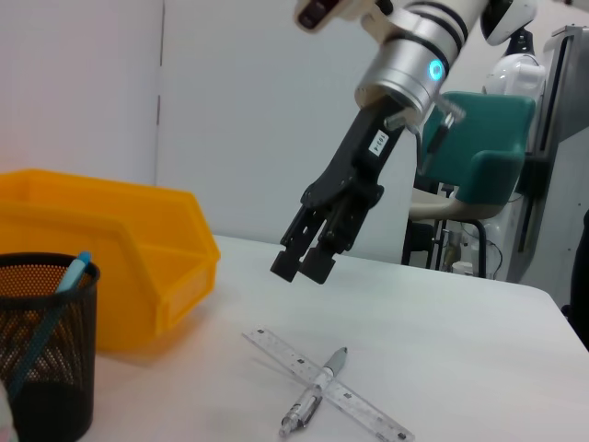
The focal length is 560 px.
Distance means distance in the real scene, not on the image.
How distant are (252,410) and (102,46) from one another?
505mm

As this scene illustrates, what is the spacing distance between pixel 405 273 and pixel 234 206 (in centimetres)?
28.5

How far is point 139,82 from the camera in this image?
81.0cm

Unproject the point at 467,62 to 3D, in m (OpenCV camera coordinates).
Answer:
(0.717, -0.645, 2.260)

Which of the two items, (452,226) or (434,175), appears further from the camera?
(452,226)

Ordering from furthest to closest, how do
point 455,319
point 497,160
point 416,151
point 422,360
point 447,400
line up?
point 497,160, point 416,151, point 455,319, point 422,360, point 447,400

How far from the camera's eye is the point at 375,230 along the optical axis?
84.7cm

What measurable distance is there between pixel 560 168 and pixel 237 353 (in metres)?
1.703

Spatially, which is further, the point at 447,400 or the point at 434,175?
the point at 434,175

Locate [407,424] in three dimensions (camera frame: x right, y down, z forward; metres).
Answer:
(0.088, 0.148, 0.415)

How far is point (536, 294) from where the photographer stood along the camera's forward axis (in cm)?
75.0

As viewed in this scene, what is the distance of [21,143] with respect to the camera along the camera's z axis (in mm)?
583

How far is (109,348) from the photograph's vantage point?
47.3cm

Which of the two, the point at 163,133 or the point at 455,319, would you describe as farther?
the point at 163,133

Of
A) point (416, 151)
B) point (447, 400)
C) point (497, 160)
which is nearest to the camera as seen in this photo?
point (447, 400)

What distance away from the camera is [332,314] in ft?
1.996

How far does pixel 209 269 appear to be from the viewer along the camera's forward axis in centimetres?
55.1

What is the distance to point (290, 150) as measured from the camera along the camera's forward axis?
0.846 meters

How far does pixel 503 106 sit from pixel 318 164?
953 mm

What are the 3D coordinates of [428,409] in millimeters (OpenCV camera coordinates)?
(109, 144, 438)

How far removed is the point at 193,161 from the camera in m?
0.882

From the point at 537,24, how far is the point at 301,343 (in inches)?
84.21

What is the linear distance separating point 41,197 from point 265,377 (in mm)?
308
